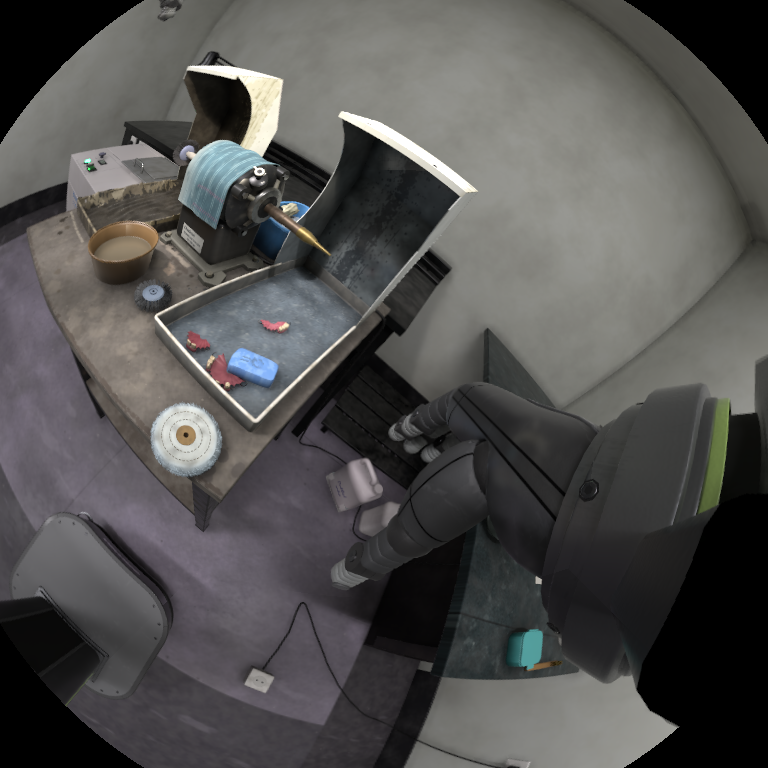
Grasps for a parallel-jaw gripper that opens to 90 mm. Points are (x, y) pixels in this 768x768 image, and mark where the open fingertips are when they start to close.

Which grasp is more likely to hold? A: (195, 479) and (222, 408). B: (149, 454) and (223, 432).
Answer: B

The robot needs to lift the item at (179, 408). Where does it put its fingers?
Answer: [[147, 440], [225, 440]]

